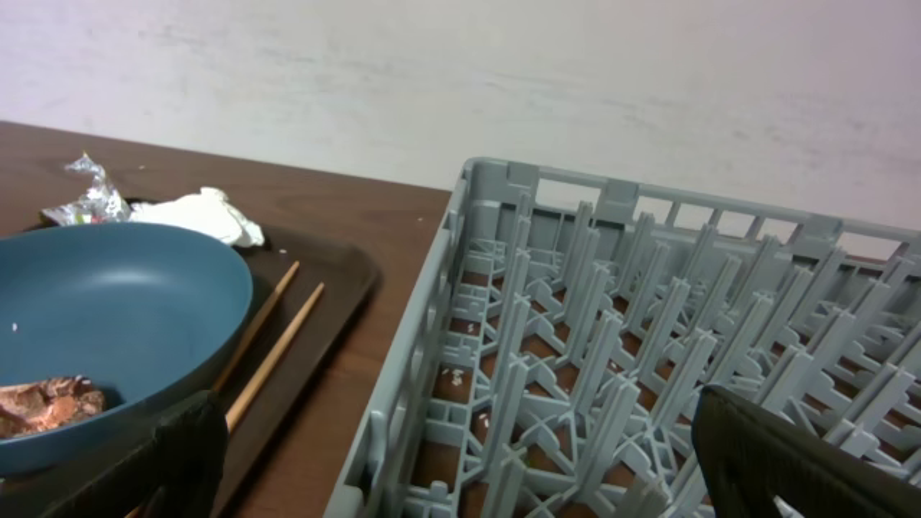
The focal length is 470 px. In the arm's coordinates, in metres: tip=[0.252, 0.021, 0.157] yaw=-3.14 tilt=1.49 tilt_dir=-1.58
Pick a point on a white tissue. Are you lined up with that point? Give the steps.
White tissue: at (203, 213)
Where the gripper would land if lowered straight down: below the image
Offset right in the image ≈ -0.220 m
Offset up in the image ≈ 0.318 m
Image right, in the arm's axes = (cos(yaw), sin(yaw)) = (cos(-3.14), sin(-3.14)) = (-1.000, -0.002)
Image up, in the arm's axes = (-sin(yaw), cos(yaw)) = (0.002, -1.000)
Move = offset right × image right + offset up × image up = -0.220 × (-1.000, -0.002) + 0.318 × (0.002, -1.000) = (0.221, -0.318) m
New position = tip + move = (0.252, 0.021) + (0.221, -0.318) = (0.473, -0.297) m
Distance to move = √(0.221² + (-0.318)²) = 0.387 m
Lined up (within 0.02 m)? 0.387 ≥ 0.02, so no
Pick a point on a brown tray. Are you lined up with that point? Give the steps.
Brown tray: at (337, 265)
Where the gripper would land if lowered straight down: below the image
Offset right in the image ≈ -0.098 m
Offset up in the image ≈ 0.307 m
Image right, in the arm's axes = (cos(yaw), sin(yaw)) = (cos(-3.14), sin(-3.14)) = (-1.000, -0.002)
Image up, in the arm's axes = (-sin(yaw), cos(yaw)) = (0.002, -1.000)
Move = offset right × image right + offset up × image up = -0.098 × (-1.000, -0.002) + 0.307 × (0.002, -1.000) = (0.099, -0.307) m
New position = tip + move = (0.252, 0.021) + (0.099, -0.307) = (0.351, -0.286) m
Distance to move = √(0.099² + (-0.307)²) = 0.323 m
Lined up (within 0.02 m)? 0.323 ≥ 0.02, so no
